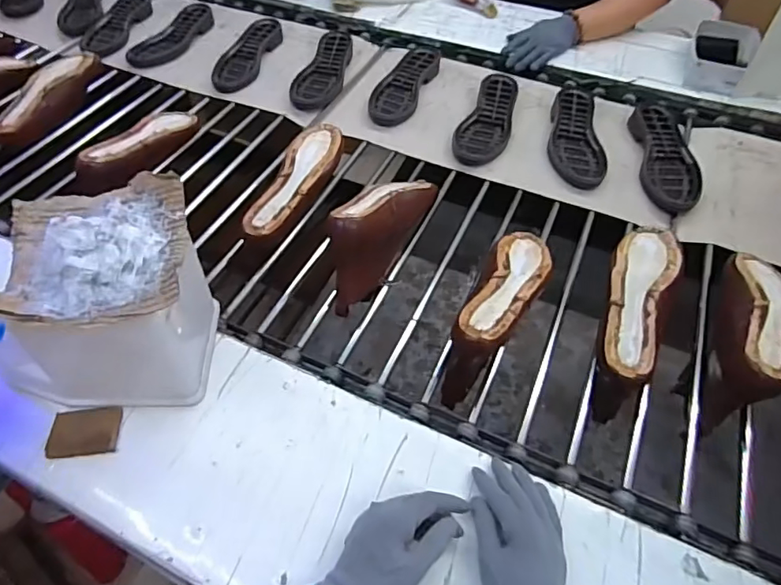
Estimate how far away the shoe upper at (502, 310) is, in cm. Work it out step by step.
Edge pixels: (536, 235), (443, 406)
Actual size ≈ 26.2 cm
Size in the image = √((536 − 443)² + (406 − 235)²) = 195 px
Focal length ≈ 530 px
Depth = focal length × actual size / size in the image = 530 × 26.2 / 195 = 71.2 cm
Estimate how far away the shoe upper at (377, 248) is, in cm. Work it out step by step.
Edge pixels: (421, 180), (337, 314)
Actual size ≈ 22.8 cm
Size in the image = √((421 − 337)² + (314 − 180)²) = 158 px
Depth = focal length × actual size / size in the image = 530 × 22.8 / 158 = 76.5 cm
